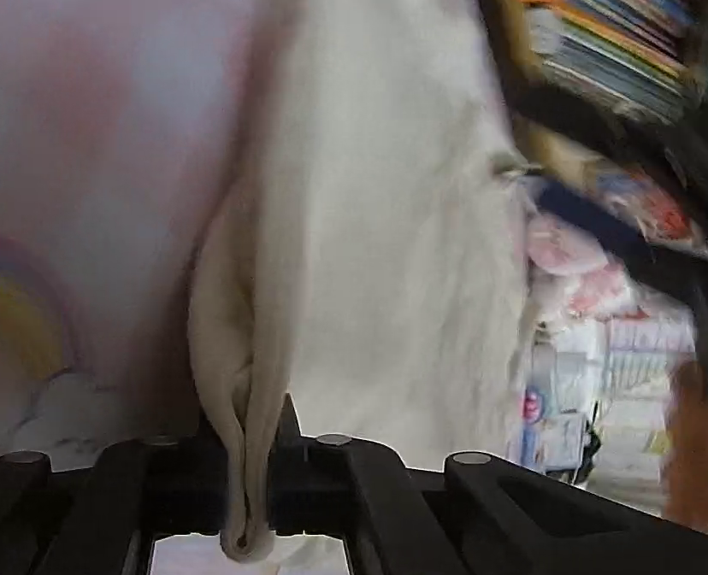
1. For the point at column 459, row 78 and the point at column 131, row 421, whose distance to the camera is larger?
the point at column 459, row 78
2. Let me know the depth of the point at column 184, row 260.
0.157 metres
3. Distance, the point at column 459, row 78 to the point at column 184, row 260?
0.291 metres
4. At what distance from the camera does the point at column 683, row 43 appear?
0.615 metres
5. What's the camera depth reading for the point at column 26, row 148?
0.109 metres
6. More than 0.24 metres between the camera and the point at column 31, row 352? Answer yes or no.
no
